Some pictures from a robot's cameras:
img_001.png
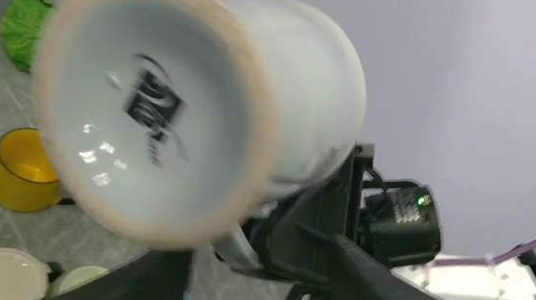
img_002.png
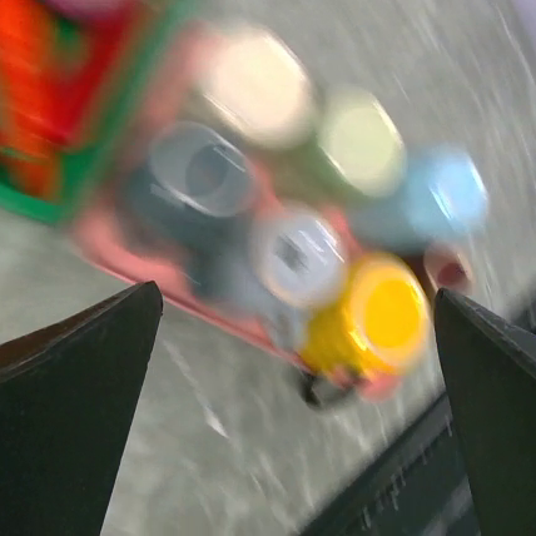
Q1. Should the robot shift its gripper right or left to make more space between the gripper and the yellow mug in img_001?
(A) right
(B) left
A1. (A)

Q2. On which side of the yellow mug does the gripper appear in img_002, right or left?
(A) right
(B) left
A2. (B)

